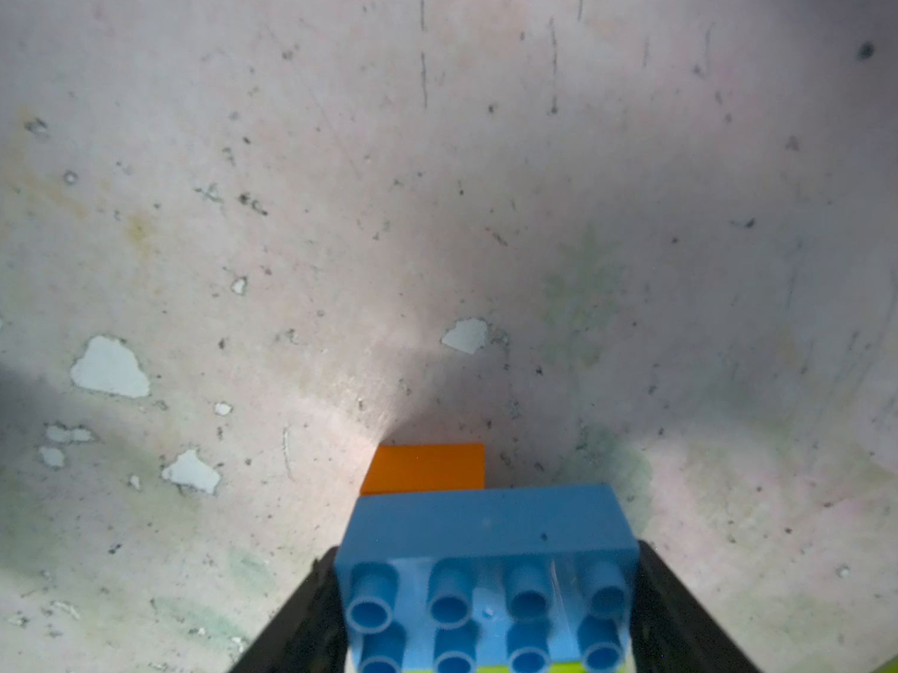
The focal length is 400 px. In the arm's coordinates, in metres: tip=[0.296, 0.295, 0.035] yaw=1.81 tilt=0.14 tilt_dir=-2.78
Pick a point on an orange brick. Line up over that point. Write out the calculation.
Orange brick: at (407, 468)
Going straight down, the gripper lands at: (480, 559)
Error right in the image ≈ -0.020 m
Error up in the image ≈ 0.012 m
Image right, in the arm's axes = (cos(yaw), sin(yaw)) = (cos(1.81), sin(1.81)) = (-0.237, 0.972)
Image up, in the arm's axes = (-sin(yaw), cos(yaw)) = (-0.972, -0.237)
Move = error right * image right + error up * image up = -0.020 * (-0.237, 0.972) + 0.012 * (-0.972, -0.237) = (-0.007, -0.022) m
Target = tip + move = (0.296, 0.295) + (-0.007, -0.022) = (0.289, 0.273) m
Distance to move = sqrt((-0.007)^2 + (-0.022)^2) = 0.023 m
Lined up to begin with (within 0.02 m)? 0.023 >= 0.02, so no
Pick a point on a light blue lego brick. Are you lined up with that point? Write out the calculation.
Light blue lego brick: at (513, 567)
Going straight down, the gripper lands at: (480, 559)
Error right in the image ≈ 0.006 m
Error up in the image ≈ 0.013 m
Image right, in the arm's axes = (cos(yaw), sin(yaw)) = (cos(1.81), sin(1.81)) = (-0.237, 0.972)
Image up, in the arm's axes = (-sin(yaw), cos(yaw)) = (-0.972, -0.237)
Move = error right * image right + error up * image up = 0.006 * (-0.237, 0.972) + 0.013 * (-0.972, -0.237) = (-0.014, 0.003) m
Target = tip + move = (0.296, 0.295) + (-0.014, 0.003) = (0.282, 0.298) m
Distance to move = sqrt((-0.014)^2 + 0.003^2) = 0.014 m
Lined up (within 0.02 m)? 0.014 < 0.02, so yes
